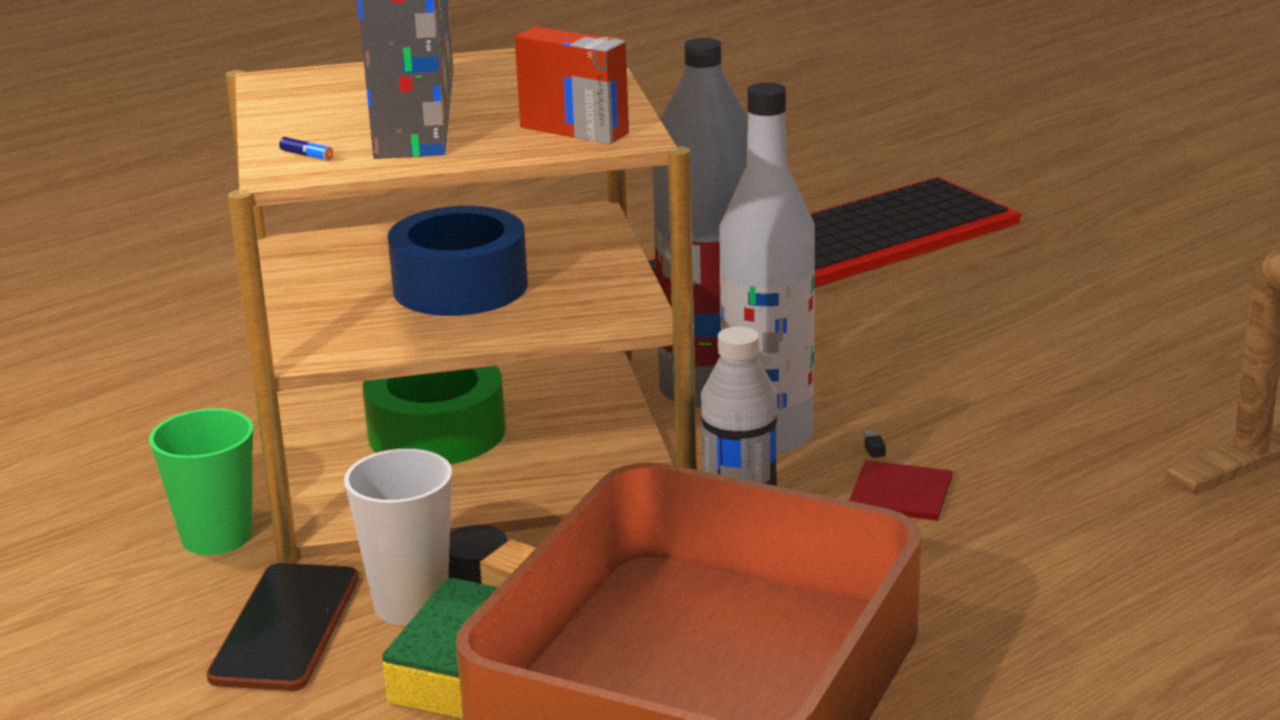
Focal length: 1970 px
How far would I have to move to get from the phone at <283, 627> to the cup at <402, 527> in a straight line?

0.12 m or so.

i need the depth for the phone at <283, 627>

Approximately 1.40 m.

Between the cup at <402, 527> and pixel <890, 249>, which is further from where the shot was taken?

Pixel <890, 249> is the farther one.

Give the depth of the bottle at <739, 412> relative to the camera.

Somewhere near 1.45 m.

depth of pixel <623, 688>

1.33 m from the camera.

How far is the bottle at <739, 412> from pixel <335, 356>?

Estimated: 0.30 m.

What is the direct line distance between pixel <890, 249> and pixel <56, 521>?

They're about 0.85 m apart.

